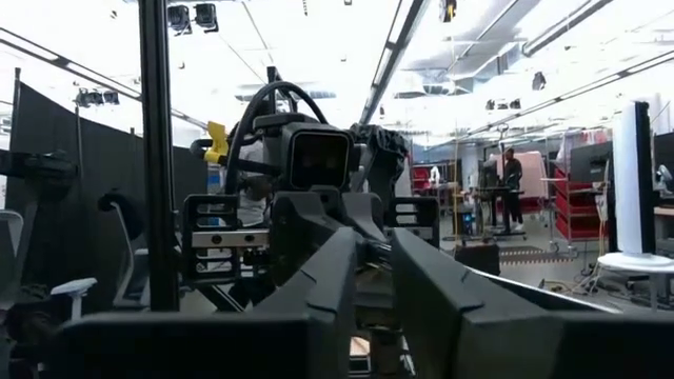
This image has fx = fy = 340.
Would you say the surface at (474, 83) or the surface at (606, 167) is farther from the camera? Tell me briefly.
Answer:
The surface at (474, 83).
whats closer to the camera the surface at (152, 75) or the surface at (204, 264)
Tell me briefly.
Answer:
Should be the surface at (204, 264).
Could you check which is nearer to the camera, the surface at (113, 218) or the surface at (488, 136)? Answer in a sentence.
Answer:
Pretty sure it's the surface at (113, 218).
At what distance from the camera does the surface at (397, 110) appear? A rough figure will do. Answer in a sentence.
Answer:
It's roughly 5.3 metres from the lens.
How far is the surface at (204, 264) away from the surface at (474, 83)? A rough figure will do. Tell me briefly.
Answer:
Just about 5.6 metres.
